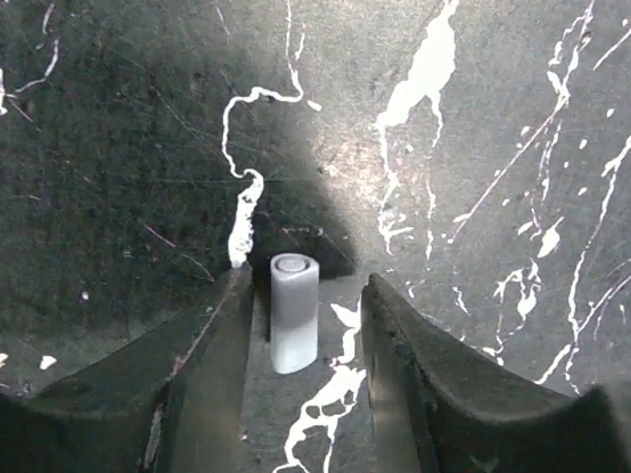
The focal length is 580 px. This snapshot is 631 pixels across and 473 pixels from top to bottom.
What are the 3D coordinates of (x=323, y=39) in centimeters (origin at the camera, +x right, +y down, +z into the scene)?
(0.2, -4.4, 12.6)

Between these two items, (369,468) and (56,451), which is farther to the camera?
(369,468)

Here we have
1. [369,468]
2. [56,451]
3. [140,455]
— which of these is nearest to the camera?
[56,451]

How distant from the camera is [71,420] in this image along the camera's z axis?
5.2 centimetres

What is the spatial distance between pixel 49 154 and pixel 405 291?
9.9cm

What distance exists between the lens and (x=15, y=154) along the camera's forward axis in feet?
0.399

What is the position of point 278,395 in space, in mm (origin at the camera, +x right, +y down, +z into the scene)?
(-11, 47, 173)

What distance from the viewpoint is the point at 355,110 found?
13.5 cm

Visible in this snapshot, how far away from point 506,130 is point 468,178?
1.6cm

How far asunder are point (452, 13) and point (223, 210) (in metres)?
0.071

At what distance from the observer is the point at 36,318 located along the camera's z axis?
14.1 centimetres

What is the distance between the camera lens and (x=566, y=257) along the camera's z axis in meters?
0.174

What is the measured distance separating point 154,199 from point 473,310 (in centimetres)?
10.0

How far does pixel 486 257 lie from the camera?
166mm

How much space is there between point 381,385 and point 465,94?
0.073m

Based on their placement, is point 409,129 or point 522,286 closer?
point 409,129

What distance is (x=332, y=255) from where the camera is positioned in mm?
153

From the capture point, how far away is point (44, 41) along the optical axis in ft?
0.369

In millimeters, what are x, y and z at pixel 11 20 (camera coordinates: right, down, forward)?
(-59, -42, 109)

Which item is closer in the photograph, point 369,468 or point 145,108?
point 145,108

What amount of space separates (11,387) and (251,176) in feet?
0.276

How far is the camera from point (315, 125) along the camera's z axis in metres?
0.135

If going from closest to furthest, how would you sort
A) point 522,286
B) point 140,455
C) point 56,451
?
point 56,451
point 140,455
point 522,286
